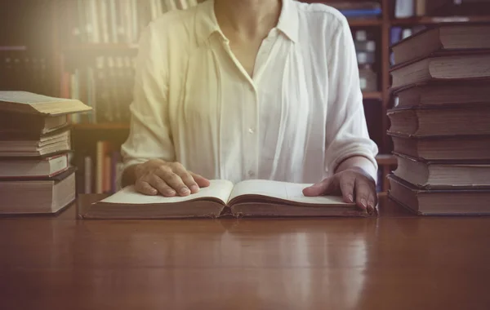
> Depth-wise, which is further back, the spot at x=452, y=85 or the spot at x=321, y=50?
spot at x=321, y=50
> The thick book at pixel x=224, y=201 is it farther from camera than the spot at x=218, y=133?
No.
> Tell me how far into the scene the spot at x=465, y=30 sits, measured from the camera. Report lengths in centimeters. Number only.
116.7
> If I drew a straight line from the thick book at pixel x=224, y=201 to the spot at x=321, y=50, how long would it be, in centimeters? Number only.
63.3
